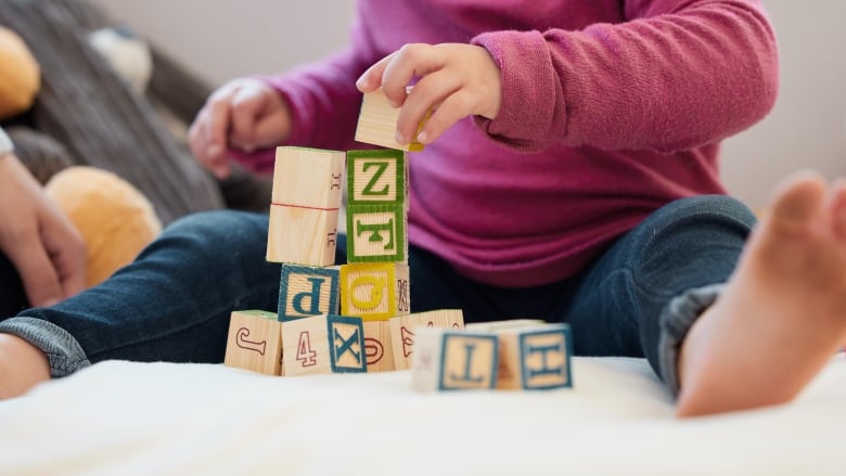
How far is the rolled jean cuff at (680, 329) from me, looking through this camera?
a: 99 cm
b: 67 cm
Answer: b
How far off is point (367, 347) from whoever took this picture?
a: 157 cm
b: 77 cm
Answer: b
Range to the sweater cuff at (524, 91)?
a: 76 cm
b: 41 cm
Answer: a
